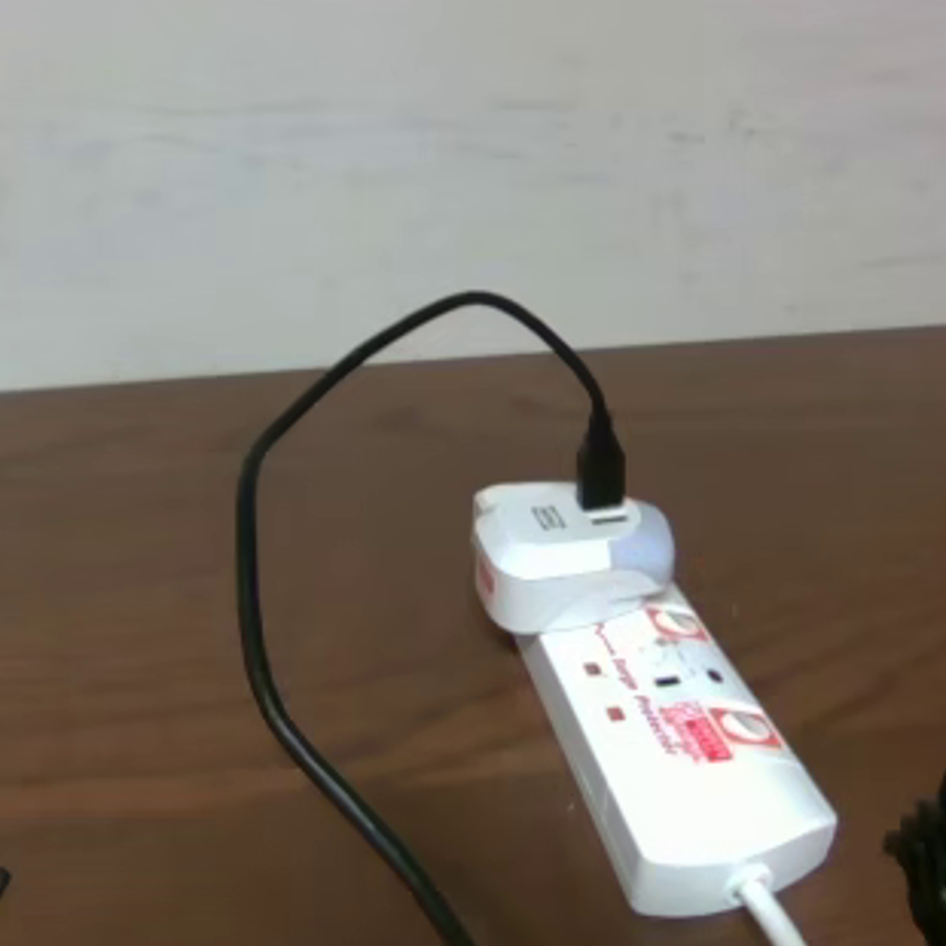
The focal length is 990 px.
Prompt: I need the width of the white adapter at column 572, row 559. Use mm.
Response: 69

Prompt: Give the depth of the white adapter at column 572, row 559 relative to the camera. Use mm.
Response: 343

